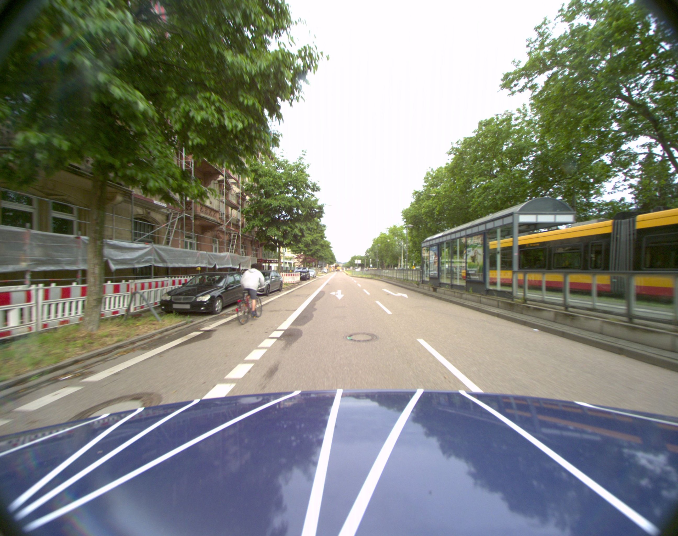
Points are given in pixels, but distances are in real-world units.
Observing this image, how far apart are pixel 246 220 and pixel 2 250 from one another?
55.9 ft

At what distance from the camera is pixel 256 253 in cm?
2633

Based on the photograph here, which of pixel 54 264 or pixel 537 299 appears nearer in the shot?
pixel 54 264

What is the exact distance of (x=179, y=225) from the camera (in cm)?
1326

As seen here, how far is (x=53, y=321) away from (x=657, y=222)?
18676 millimetres

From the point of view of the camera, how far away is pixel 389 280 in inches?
919

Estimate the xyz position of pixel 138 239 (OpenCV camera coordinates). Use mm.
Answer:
(-9638, -1499, 11373)

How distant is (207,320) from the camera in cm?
788

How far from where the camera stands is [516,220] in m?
7.15

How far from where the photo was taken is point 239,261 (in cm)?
1719

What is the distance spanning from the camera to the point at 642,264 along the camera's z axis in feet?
28.4

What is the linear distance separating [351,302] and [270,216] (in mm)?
11569

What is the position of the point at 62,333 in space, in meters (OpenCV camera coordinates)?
(-5.77, 1.30, 4.95)

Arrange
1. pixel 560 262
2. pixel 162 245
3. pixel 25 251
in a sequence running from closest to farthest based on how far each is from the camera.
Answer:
pixel 25 251
pixel 162 245
pixel 560 262

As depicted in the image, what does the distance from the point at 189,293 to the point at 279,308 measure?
346 cm

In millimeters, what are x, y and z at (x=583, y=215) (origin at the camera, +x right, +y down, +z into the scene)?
(25437, -5817, 24907)

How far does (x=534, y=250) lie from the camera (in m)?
16.3

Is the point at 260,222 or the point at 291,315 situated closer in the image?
the point at 291,315

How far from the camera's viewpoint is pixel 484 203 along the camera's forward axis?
2005cm

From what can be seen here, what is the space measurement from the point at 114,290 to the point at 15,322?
2.93 meters

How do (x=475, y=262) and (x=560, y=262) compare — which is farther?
(x=560, y=262)

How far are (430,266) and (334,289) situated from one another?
24.0 ft

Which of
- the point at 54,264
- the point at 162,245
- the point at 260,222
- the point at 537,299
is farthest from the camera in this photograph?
the point at 260,222
